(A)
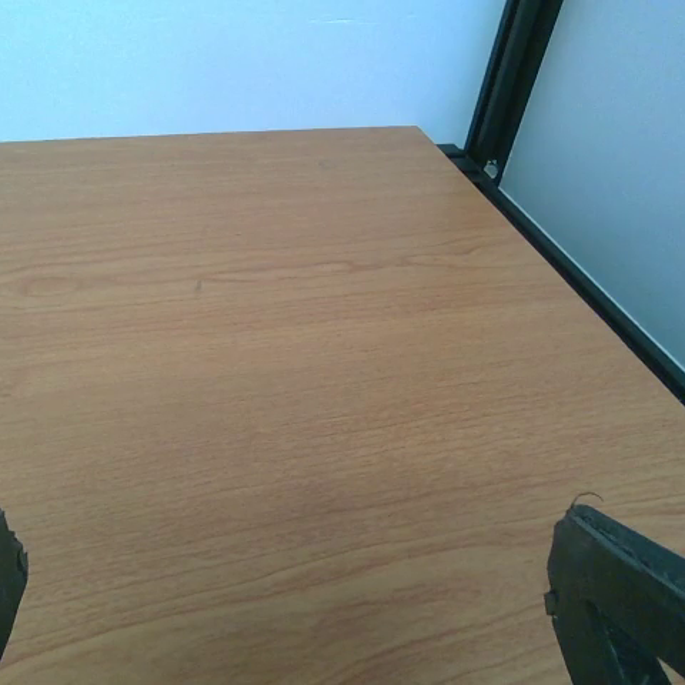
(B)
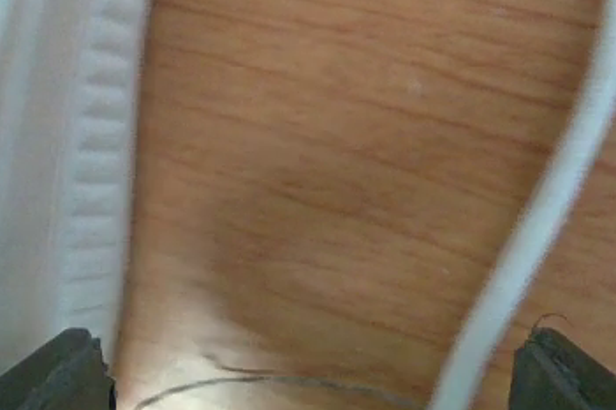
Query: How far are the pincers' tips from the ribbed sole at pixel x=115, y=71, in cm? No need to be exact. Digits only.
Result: 5
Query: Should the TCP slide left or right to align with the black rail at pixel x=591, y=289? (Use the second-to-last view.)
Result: right
